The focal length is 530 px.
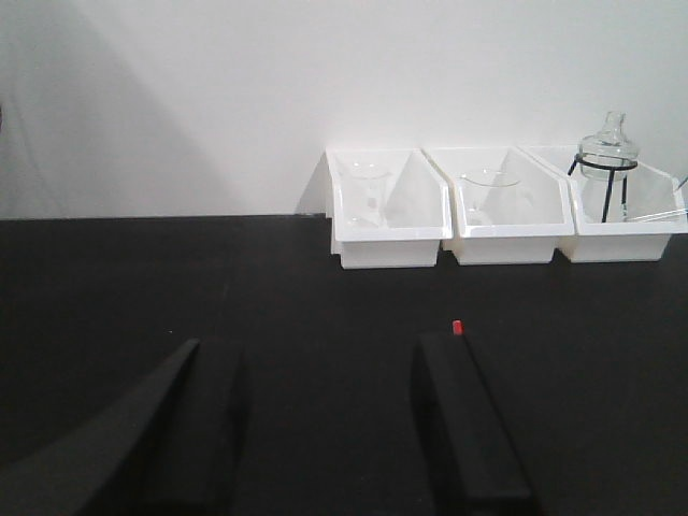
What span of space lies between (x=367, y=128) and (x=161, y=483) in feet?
2.643

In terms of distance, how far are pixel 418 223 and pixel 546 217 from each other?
0.172 meters

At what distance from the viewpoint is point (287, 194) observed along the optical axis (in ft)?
2.894

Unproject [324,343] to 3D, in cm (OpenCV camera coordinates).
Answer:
(-0.7, 11.6, 56.3)

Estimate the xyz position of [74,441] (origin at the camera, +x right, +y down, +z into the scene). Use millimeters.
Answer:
(-37, 30, 78)

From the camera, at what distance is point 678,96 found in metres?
0.874

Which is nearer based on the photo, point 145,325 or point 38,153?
point 145,325

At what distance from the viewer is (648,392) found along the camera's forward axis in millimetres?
499

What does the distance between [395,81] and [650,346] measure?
502 mm

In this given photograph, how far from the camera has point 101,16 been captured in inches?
29.46

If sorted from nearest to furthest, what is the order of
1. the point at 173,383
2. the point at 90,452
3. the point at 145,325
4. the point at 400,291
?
the point at 90,452 < the point at 173,383 < the point at 145,325 < the point at 400,291

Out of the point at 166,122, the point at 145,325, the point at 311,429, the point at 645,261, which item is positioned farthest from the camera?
the point at 166,122

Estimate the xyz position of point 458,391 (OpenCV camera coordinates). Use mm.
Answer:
(23, 28, 94)

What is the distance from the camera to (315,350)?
0.551m

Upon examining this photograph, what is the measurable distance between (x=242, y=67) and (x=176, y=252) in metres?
0.292

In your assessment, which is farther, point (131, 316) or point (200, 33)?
point (200, 33)

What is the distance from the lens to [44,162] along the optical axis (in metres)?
0.823

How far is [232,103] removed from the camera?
81.4cm

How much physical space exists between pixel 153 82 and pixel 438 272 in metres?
0.500

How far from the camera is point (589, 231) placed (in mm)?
698

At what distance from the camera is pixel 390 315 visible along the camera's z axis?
613 millimetres

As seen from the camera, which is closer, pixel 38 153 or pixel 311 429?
pixel 311 429

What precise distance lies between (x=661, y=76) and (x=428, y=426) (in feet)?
3.156
